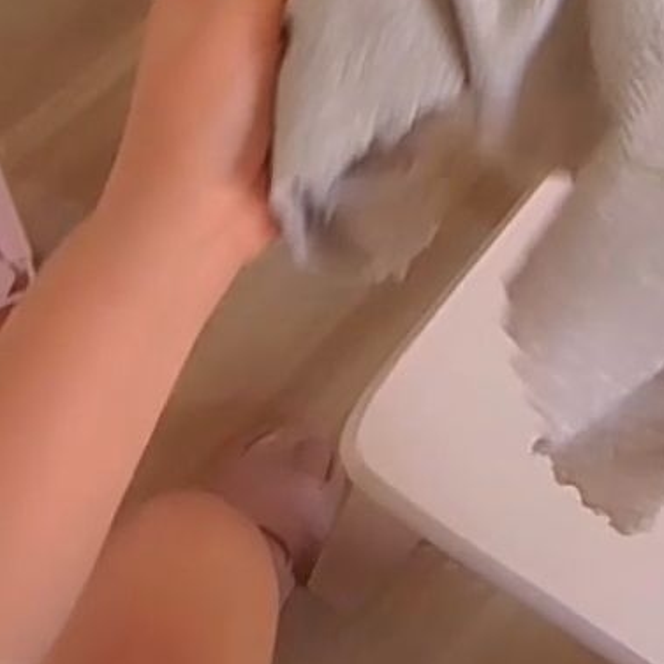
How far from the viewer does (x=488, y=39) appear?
0.860ft

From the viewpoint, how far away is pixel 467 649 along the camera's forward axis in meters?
0.92

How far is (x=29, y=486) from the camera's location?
0.993 feet

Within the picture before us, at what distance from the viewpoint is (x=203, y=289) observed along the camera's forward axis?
30.9 cm

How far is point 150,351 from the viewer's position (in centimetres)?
30.5

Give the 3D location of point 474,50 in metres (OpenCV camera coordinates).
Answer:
(0.036, -0.071, 0.263)

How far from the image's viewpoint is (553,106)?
27.9cm

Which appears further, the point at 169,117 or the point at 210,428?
the point at 210,428

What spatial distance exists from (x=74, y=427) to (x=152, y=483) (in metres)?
0.65

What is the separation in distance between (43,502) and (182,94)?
127 millimetres

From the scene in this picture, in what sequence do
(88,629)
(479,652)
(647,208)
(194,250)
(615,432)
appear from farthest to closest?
1. (479,652)
2. (88,629)
3. (615,432)
4. (194,250)
5. (647,208)

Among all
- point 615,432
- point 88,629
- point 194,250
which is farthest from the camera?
point 88,629

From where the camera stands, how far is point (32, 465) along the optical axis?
0.30 metres

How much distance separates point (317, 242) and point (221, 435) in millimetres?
631

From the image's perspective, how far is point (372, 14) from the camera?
10.34 inches

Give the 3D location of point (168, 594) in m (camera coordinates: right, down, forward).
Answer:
(-0.070, 0.112, 0.431)

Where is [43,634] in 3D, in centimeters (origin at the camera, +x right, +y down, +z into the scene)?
(-9.2, 9.7, 32.1)

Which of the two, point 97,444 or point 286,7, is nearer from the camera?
point 286,7

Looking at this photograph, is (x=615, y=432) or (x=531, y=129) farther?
(x=615, y=432)

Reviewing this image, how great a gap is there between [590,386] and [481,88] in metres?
0.09

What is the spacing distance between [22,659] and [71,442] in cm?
7.2

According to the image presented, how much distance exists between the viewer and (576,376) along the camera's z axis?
0.938 feet

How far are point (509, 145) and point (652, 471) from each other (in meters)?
0.12
